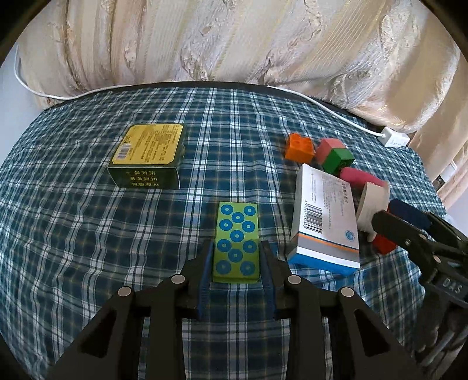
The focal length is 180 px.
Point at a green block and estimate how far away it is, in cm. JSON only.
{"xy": [236, 264], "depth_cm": 10.6}
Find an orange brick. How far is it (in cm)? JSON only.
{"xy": [299, 148], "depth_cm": 19.5}
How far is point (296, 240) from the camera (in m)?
0.126
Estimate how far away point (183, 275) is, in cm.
7.9
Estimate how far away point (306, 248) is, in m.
0.120
